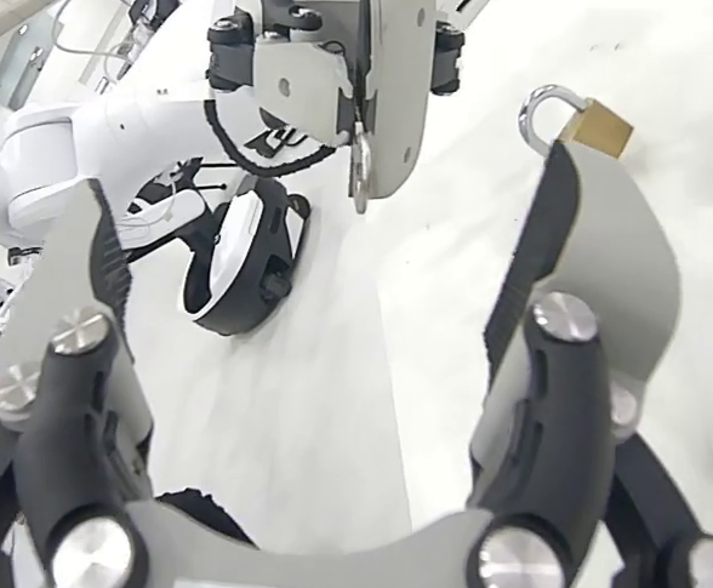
Input: From the camera's point of view, which is nearer: the spot at (452, 302) or the spot at (364, 114)?
Output: the spot at (364, 114)
Input: What is the depth value of the spot at (47, 538) (cm)?
Output: around 6.5 centimetres
Input: For this image, is the camera closer to the spot at (565, 511) or not, when compared with the spot at (621, 257)? Write 1 for yes and 0 for no.
Output: 1
Input: Identify whichever of the spot at (274, 389) and the spot at (232, 377) lies farther from the camera.
Output: the spot at (232, 377)
